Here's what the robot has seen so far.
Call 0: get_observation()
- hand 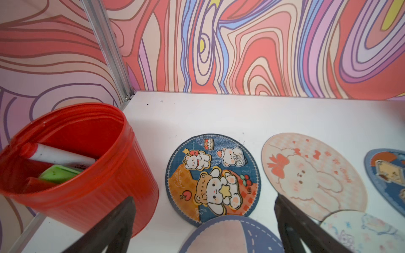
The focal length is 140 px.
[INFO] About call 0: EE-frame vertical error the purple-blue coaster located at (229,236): 0.140 meters down.
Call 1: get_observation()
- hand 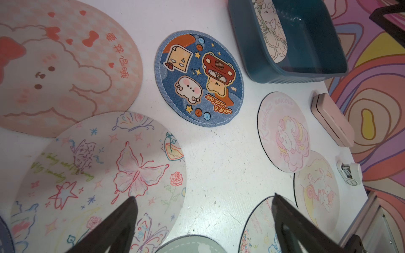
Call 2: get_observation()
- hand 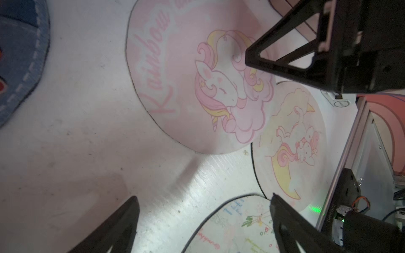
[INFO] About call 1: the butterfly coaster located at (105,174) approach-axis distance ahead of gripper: 0.066 meters.
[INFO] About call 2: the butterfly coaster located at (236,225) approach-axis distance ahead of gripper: 0.028 meters.
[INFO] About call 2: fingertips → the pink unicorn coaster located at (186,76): 0.105 meters.
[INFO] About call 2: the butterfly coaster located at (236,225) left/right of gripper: Right.
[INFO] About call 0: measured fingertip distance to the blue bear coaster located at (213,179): 0.177 meters.
